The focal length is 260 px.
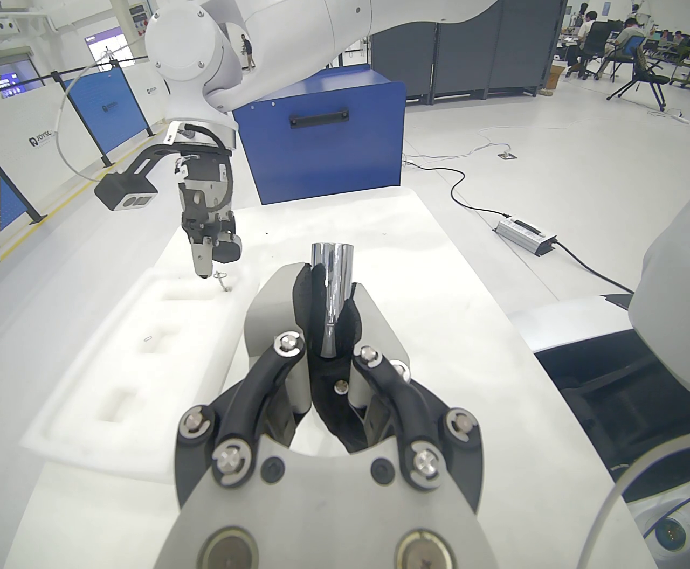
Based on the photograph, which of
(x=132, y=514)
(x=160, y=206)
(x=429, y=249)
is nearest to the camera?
(x=132, y=514)

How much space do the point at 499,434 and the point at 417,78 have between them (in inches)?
178.56

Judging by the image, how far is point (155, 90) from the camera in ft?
14.887

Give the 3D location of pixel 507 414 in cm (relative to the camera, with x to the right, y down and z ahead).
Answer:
(18.3, 12.9, 25.7)

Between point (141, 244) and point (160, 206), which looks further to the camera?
point (160, 206)

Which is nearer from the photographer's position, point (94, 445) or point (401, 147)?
point (94, 445)

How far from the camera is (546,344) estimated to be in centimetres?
57.4

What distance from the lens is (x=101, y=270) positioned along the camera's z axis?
1643mm

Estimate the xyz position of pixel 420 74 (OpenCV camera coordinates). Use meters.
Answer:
(1.238, -2.953, 3.393)

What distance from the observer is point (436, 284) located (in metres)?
0.399

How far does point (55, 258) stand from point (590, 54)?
8.423 m

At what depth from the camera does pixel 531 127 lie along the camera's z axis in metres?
2.624

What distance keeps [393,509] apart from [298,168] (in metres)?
0.734

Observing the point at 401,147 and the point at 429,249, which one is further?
the point at 401,147

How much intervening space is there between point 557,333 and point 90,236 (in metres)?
2.935

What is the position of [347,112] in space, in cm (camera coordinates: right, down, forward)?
(3.9, -40.3, 57.6)

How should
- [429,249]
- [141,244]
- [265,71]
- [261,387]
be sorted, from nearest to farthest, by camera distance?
[261,387] < [265,71] < [429,249] < [141,244]

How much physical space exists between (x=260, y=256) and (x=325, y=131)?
360 mm

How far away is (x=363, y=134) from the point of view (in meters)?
0.628

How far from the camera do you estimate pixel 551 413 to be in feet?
0.820

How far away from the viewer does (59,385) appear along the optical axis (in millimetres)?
298

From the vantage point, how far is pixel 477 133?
261.1 centimetres

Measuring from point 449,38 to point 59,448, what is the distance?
15.846 ft
